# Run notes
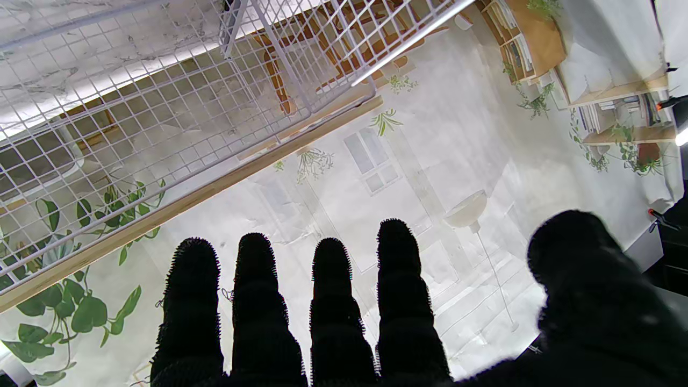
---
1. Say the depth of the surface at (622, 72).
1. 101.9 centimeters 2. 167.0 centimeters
1
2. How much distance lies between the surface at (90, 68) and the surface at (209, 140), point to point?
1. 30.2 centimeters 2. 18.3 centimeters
1
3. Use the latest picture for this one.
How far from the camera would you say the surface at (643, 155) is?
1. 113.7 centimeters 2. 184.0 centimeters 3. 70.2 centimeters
1
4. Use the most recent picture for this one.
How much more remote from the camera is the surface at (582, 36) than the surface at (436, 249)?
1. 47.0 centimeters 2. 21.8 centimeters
2
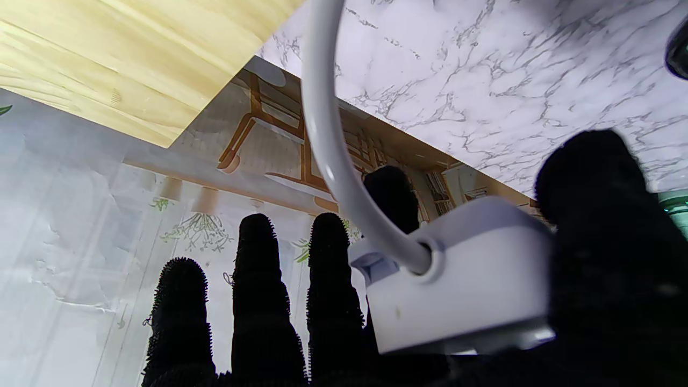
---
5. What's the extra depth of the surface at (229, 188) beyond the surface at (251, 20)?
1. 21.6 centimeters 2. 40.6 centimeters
2
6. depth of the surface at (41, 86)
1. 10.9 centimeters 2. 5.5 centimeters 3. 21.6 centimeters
3
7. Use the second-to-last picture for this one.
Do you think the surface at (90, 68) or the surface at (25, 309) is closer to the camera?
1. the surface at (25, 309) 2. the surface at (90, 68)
2
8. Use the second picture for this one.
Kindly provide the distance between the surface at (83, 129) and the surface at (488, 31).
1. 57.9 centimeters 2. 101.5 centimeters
1
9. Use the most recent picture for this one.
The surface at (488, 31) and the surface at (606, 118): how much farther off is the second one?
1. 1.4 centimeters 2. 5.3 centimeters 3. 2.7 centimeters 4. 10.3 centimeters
4
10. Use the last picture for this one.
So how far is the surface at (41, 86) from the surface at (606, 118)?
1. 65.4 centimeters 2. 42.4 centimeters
1
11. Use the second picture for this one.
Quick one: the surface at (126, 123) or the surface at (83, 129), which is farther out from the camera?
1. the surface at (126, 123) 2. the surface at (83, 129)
2
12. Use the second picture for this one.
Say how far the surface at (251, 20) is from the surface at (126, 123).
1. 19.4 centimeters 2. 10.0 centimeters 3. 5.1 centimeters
1
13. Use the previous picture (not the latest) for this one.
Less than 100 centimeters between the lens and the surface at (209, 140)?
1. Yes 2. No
1
